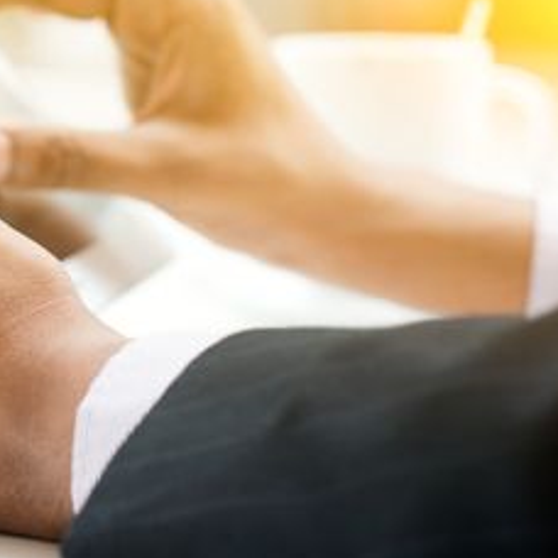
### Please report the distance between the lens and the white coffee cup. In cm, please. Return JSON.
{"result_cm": 92.3}

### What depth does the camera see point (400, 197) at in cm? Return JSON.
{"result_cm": 84.8}

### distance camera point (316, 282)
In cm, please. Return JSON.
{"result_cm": 84.8}

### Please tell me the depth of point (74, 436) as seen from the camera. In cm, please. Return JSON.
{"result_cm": 58.5}

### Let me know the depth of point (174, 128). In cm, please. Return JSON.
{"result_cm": 84.5}

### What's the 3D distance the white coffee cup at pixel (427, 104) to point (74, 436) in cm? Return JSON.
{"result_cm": 37.8}

